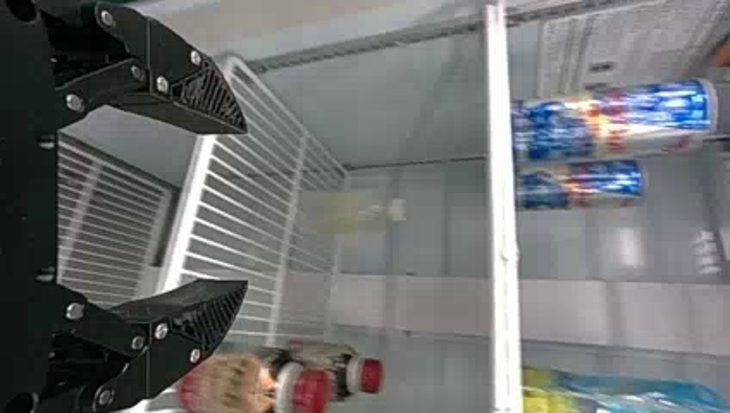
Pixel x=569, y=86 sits 42.6 cm from the camera.
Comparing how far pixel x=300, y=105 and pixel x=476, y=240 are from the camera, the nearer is pixel x=300, y=105.
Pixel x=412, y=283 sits 59.6 cm from the camera.
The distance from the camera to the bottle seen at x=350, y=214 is 49.0 cm.
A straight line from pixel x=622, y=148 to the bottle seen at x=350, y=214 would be 30.7 cm long.
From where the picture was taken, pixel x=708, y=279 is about 48.1 cm away.
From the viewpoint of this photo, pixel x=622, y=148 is 27.8 cm away.
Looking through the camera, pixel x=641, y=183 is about 37.9 cm away.
